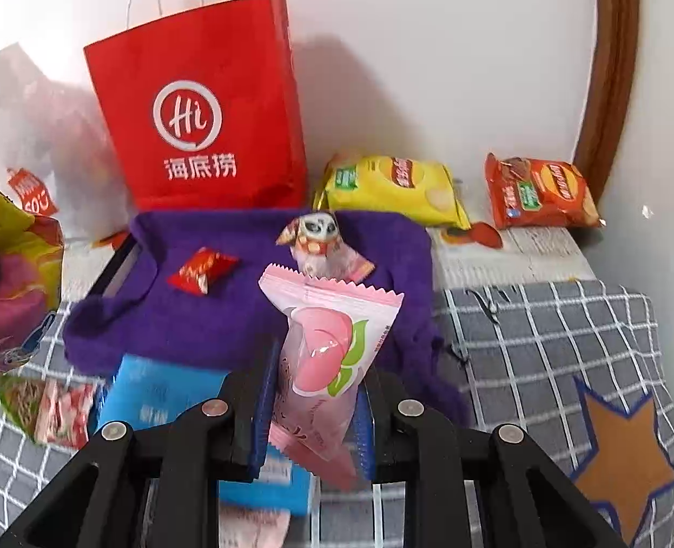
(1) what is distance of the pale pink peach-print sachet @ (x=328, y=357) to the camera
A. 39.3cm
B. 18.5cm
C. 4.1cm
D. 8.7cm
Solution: D
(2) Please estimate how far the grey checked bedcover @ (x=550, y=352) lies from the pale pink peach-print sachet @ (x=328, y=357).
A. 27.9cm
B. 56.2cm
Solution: A
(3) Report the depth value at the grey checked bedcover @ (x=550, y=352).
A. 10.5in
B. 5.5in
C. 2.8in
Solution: A
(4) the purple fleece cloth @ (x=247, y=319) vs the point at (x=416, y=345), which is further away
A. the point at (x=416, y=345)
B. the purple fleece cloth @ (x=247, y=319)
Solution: B
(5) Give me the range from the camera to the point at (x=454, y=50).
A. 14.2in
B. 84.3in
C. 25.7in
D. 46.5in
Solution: A
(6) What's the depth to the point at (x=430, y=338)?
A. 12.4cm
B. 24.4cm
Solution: B
